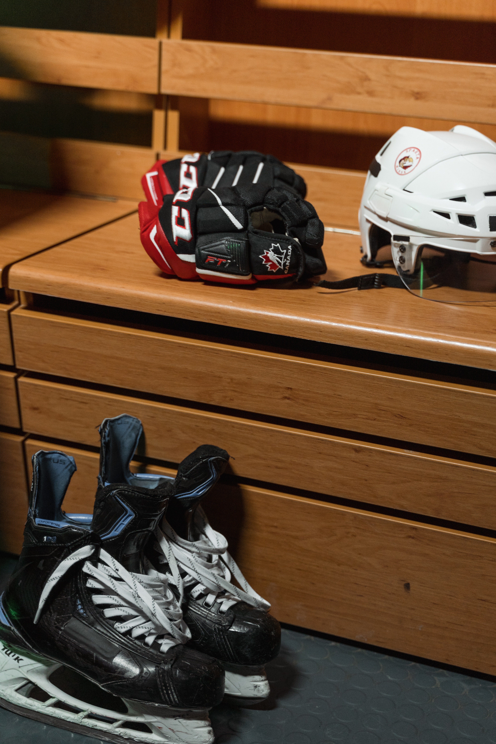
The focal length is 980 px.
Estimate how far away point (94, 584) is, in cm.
118.1
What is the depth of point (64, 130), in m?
1.802
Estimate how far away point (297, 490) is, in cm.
129.6
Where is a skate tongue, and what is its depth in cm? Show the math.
Pixel: (194, 486)
Endpoints: (174, 529), (213, 445)
Size in pixels = sqrt((213 - 174)^2 + (529 - 445)^2) = 93 px
Actual size: about 11.6 cm
Distance from the camera = focal length * actual size / size in pixels = 980 * 11.6 / 93 = 122.2 cm
